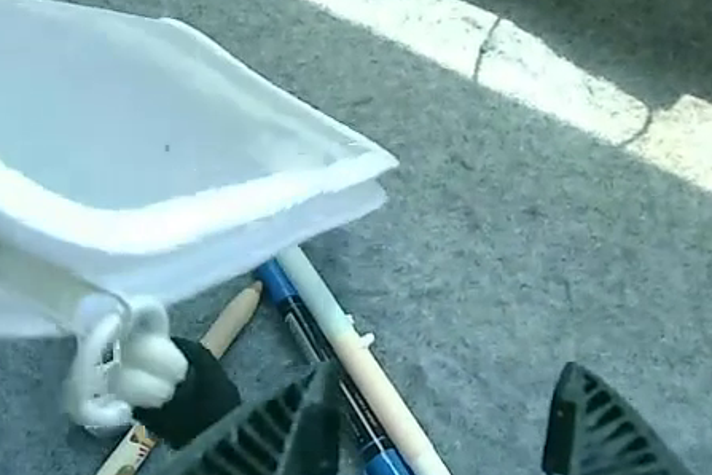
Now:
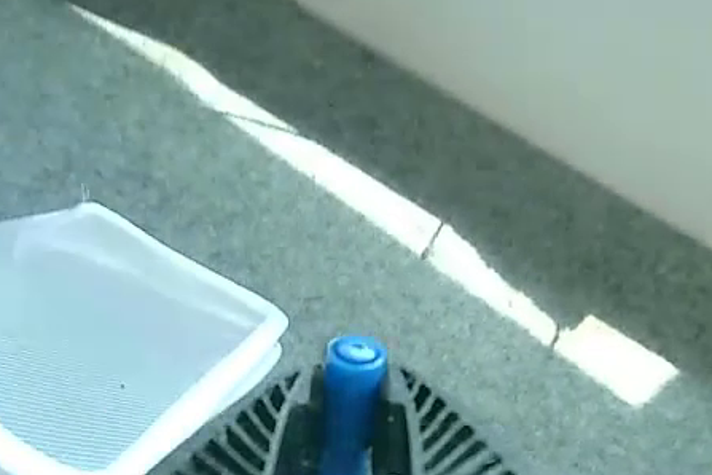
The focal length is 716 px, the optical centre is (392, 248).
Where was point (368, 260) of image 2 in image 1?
[418, 60]
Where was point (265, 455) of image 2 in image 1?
on the gripper
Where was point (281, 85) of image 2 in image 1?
out of view
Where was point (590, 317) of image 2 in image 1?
[687, 97]
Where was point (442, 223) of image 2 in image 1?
[498, 18]
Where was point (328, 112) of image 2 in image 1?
out of view
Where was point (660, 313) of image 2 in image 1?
out of view
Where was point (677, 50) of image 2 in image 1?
out of view
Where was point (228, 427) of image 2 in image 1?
on the gripper
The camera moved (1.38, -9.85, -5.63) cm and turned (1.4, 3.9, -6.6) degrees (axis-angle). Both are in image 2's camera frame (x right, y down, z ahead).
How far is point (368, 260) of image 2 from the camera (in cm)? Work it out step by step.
Same point in image 1: (418, 60)
Lens distortion: small
With the camera's turn undone = (418, 60) rotated by (-1.4, -3.9, 6.6) degrees = (390, 80)
Disparity in y = 80 − 260 = -180 px
Pixels from centre = 80 − 248 = -168 px
Depth = (focal length × move down − pixels from centre × move ahead) / disparity = (716 × (-9.85) − (-168) × (-5.63)) / (-180) = (-7052.6 − 945.84) / (-180) = -7998.44 / (-180) = 44.4 cm
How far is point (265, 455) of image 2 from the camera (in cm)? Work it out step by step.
Same point in image 1: it moves with the camera, so can't triangulate
Depth by eye ≈ 10.3 cm
